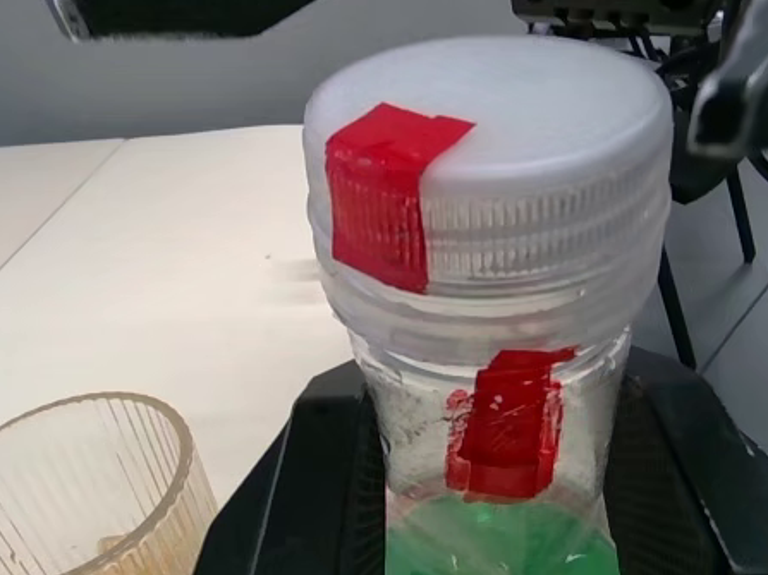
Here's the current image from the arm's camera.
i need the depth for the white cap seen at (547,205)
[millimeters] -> Approximately 56 mm
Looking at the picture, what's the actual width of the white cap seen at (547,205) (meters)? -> Approximately 0.03 m
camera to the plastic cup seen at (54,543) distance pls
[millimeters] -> Approximately 193 mm
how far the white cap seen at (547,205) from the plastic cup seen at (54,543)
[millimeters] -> Approximately 196 mm
